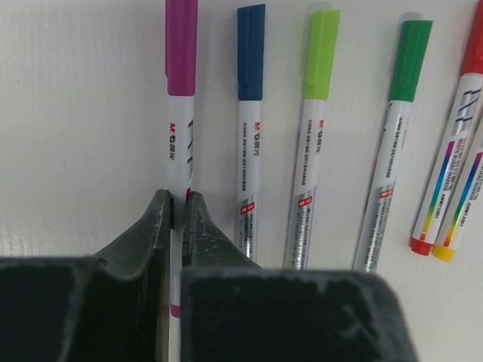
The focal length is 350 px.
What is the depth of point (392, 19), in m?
0.171
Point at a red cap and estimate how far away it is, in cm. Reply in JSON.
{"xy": [474, 52], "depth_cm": 18.1}
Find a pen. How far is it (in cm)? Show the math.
Location: (324, 20)
Opposite edges: (299, 137), (322, 140)
Size in the image = √((322 - 299)² + (140 - 137)²) = 23 px
Physical size ≈ 1.1 cm
Distance = focal length × physical size / size in the image = 350 × 1.1 / 23 = 16.7 cm
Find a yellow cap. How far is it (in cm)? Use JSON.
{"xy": [442, 253], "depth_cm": 19.7}
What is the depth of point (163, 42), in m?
0.146
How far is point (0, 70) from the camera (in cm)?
13.2
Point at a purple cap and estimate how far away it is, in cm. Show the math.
Location: (181, 4)
Opposite edges: (165, 37), (196, 37)
Size in the image = 196 - 165 = 31 px
Physical size ≈ 1.1 cm
Distance = focal length × physical size / size in the image = 350 × 1.1 / 31 = 12.4 cm
